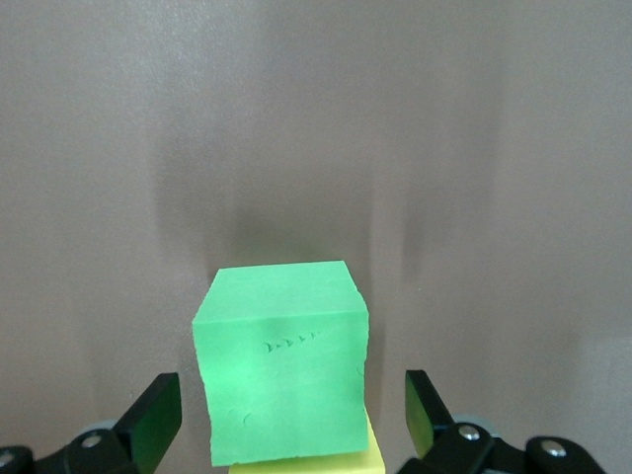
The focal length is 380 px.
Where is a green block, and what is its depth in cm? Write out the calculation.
Pixel: (281, 330)
Endpoints: (199, 369), (365, 353)
Size in the image = sqrt((365 - 199)^2 + (369 - 353)^2) = 167 px
Actual size ≈ 5.7 cm
Distance from the camera = focal length * actual size / size in the image = 380 * 5.7 / 167 = 13.0 cm
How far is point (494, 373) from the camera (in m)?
0.217
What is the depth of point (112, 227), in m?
0.177
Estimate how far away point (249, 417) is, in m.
0.133
